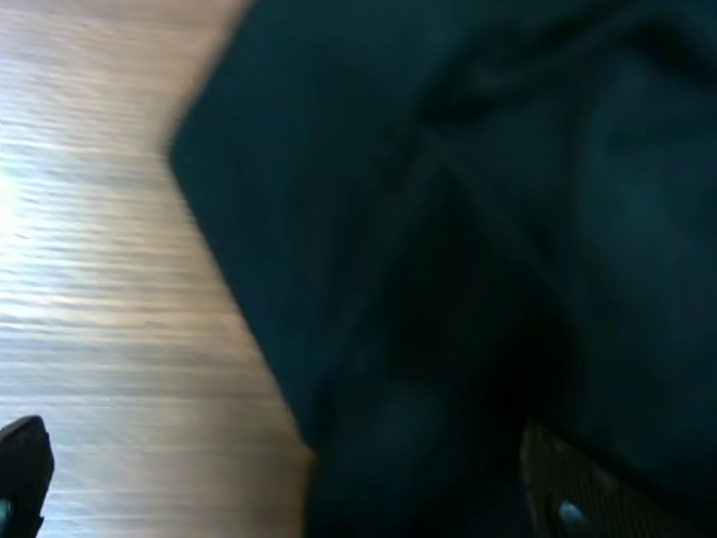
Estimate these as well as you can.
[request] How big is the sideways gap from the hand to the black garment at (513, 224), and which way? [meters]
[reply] 0.080 meters to the right
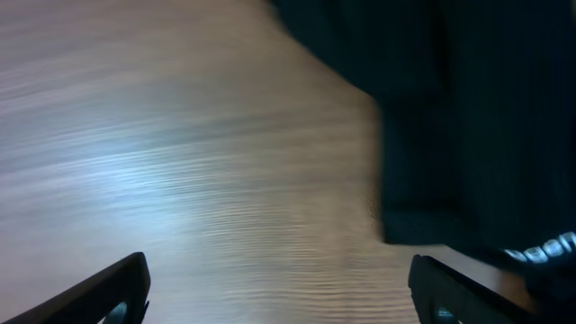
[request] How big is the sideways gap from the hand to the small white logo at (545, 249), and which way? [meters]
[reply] 0.117 meters to the right
